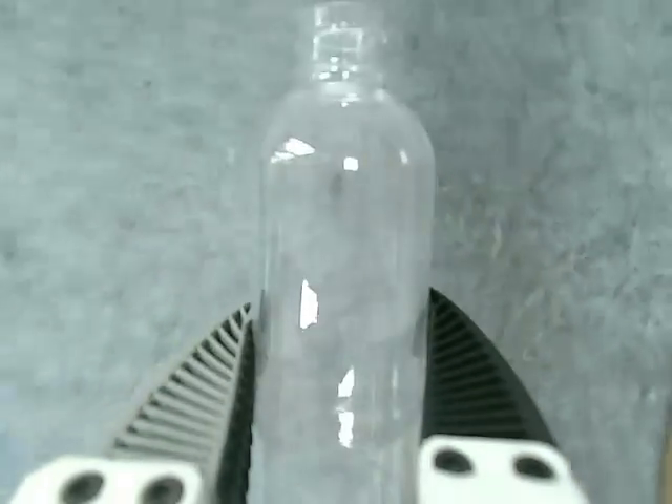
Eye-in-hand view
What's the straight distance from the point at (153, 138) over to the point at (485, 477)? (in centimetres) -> Between the point at (153, 138) and the point at (485, 477), the distance is 20.6 centimetres.
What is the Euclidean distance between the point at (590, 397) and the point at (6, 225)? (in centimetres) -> Measured point to point, the point at (590, 397) and the point at (6, 225) are 28.1 centimetres apart.
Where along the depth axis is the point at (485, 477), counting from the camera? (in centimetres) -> Seen from the camera, the point at (485, 477) lies at a depth of 7.3 centimetres.
